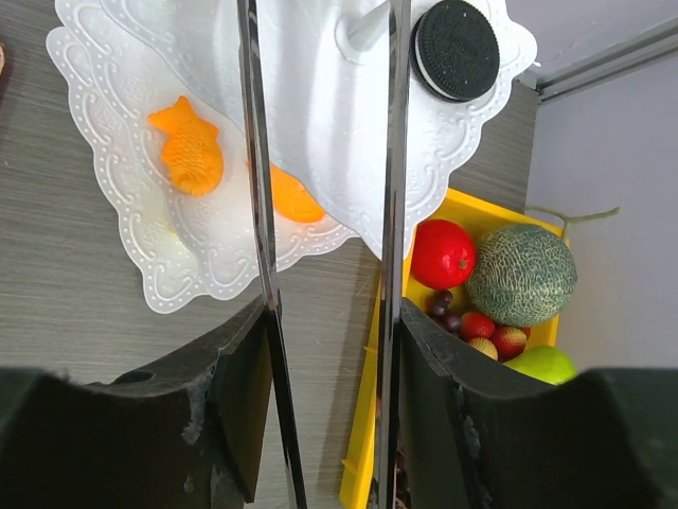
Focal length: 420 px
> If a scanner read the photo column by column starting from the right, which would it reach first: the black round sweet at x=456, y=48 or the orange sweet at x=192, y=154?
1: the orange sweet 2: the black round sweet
2
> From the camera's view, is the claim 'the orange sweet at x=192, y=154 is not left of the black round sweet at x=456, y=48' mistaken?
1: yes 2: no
1
